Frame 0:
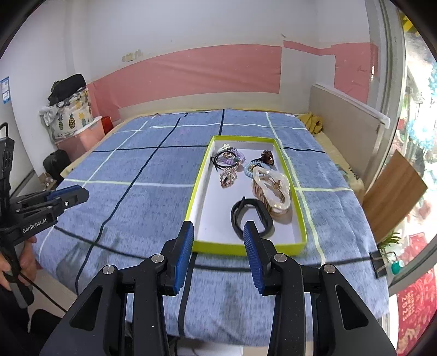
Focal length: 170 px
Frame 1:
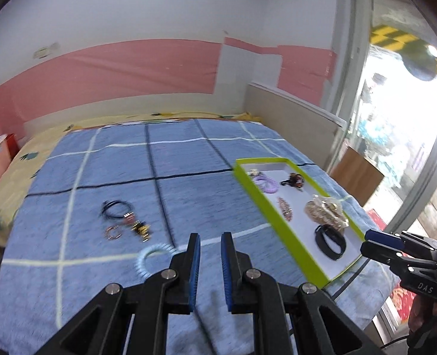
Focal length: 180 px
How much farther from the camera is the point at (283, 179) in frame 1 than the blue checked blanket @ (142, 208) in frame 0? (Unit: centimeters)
13.3
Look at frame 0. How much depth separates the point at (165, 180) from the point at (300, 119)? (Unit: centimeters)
86.9
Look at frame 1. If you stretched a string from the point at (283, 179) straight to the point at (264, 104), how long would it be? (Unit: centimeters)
110.1
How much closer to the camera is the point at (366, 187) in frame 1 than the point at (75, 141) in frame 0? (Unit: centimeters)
34.0
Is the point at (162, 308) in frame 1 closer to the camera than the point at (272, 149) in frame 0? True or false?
True
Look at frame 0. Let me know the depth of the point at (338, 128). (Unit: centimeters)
83.7
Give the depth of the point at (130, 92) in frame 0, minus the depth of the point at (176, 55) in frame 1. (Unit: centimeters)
29.1
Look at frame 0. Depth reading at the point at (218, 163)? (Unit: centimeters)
35.1
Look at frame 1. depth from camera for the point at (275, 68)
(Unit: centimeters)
120.3
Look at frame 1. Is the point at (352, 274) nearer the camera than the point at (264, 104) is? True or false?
True
